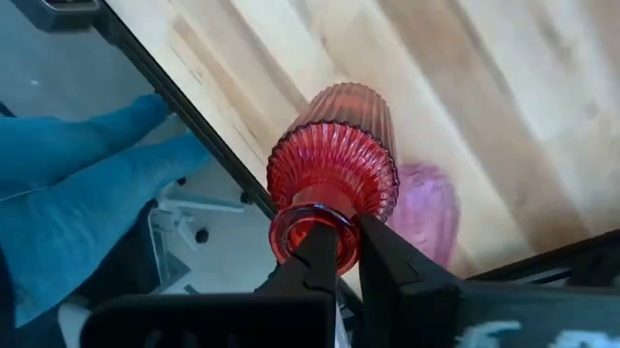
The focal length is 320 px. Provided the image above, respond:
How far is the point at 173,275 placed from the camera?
101.9 cm

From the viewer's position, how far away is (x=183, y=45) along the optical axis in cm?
27.6

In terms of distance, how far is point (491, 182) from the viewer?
0.858 ft

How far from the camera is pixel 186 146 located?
1048mm

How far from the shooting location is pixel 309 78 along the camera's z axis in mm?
262

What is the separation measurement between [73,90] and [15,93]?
0.349 metres

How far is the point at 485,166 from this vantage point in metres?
0.257

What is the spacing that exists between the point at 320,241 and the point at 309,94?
204mm

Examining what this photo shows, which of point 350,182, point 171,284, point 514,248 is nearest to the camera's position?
point 350,182

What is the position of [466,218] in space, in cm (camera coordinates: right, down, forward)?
(13.5, 4.0, 28.3)

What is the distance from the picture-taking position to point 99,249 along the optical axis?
691 millimetres

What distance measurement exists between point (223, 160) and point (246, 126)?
0.166 ft

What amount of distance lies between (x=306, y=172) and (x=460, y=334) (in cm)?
8.4

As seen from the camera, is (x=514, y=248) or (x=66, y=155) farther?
(x=66, y=155)

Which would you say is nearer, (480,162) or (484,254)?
(480,162)

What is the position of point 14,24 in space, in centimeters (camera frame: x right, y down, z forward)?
(-123.7, -61.4, 127.7)

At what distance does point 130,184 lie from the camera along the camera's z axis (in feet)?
2.642
